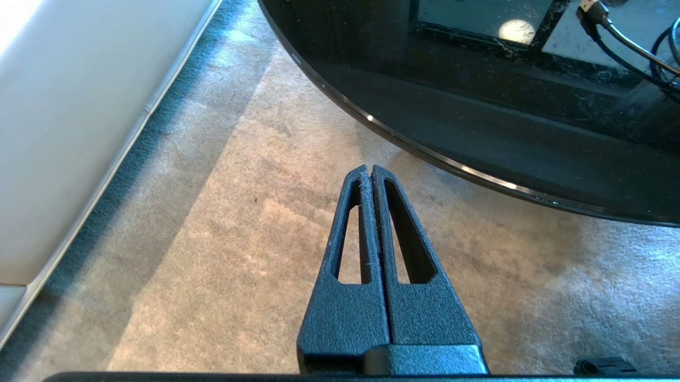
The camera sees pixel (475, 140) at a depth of 11.3 in.
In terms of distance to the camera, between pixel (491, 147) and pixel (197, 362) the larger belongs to pixel (197, 362).
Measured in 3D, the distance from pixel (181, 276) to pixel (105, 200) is 11.6 in.
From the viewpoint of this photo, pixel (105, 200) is 32.0 in away.
